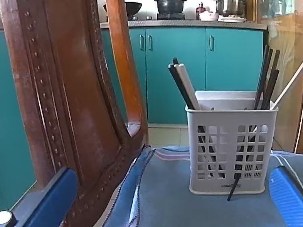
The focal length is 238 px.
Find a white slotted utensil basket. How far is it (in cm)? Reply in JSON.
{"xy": [230, 152], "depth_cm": 36.2}
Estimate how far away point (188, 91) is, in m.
0.342
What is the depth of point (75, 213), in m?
0.214
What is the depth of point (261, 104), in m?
0.392
